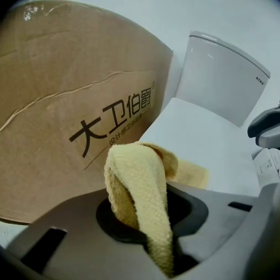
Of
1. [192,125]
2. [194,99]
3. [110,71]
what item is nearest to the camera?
[110,71]

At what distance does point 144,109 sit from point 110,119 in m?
0.185

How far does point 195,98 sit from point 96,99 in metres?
0.360

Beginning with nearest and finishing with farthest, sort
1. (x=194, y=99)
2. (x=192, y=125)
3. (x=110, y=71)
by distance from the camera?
(x=110, y=71) < (x=192, y=125) < (x=194, y=99)

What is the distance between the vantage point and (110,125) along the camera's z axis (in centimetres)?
22.0

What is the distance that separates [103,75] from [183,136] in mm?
218

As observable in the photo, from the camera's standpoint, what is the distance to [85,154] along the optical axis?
179mm

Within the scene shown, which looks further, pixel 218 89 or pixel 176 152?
pixel 218 89

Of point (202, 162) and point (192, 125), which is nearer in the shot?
point (202, 162)

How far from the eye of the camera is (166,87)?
0.470 meters

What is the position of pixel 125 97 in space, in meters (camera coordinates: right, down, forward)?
(-0.042, -0.122, 0.223)

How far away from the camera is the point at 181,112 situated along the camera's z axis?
24.0 centimetres

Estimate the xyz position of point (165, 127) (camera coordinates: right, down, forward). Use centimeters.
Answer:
(6.3, -3.2, 20.1)

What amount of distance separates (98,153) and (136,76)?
0.244 metres

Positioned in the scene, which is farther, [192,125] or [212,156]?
[192,125]

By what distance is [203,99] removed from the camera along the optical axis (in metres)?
0.267

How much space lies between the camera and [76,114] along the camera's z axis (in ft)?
0.414

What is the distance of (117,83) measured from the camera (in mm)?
171

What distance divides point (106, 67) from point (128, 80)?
0.269ft

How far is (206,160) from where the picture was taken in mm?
145

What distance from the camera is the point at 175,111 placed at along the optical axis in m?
0.243

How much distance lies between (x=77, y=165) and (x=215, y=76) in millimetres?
508

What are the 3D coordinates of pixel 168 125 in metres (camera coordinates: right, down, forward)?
(0.072, -0.037, 0.205)
